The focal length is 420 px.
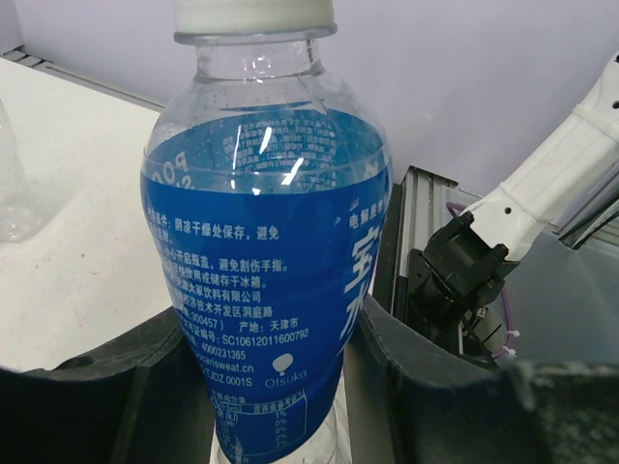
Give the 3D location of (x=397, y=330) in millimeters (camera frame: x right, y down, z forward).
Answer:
(20, 22, 96)

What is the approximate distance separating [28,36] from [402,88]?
661 millimetres

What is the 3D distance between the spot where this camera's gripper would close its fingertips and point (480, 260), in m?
0.322

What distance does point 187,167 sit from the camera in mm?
73

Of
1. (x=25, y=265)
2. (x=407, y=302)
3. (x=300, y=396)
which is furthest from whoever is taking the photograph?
(x=407, y=302)

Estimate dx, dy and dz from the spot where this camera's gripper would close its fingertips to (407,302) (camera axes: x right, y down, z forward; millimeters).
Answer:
(133, 70, 384)

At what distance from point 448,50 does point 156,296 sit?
0.520 m

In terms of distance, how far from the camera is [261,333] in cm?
8.3

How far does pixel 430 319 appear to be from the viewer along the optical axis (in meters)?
0.507

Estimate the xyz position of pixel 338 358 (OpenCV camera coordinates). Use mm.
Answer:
(7, 31, 102)

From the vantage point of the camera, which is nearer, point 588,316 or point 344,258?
point 344,258

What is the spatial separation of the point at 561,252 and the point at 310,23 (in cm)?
76.8

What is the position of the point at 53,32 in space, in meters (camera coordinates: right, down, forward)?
(-0.445, -0.347, 0.712)

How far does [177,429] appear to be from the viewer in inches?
3.34

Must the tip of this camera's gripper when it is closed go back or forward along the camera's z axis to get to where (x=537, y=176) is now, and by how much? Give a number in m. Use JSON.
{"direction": "forward", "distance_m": 0.242}

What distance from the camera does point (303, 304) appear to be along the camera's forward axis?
0.267 feet

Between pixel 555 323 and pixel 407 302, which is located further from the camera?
pixel 555 323

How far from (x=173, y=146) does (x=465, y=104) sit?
2.173ft

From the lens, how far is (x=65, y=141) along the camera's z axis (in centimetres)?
58.4

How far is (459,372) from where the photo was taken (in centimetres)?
6.9

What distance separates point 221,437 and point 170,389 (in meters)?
0.038

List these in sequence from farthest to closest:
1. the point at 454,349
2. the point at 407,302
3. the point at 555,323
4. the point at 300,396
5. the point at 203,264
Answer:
the point at 555,323, the point at 407,302, the point at 454,349, the point at 300,396, the point at 203,264

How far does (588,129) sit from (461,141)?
0.334 m

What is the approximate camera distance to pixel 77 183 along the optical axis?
53.8 cm

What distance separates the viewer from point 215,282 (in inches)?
3.05

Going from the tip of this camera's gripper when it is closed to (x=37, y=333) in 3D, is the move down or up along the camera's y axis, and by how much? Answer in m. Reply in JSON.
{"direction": "down", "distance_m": 0.079}
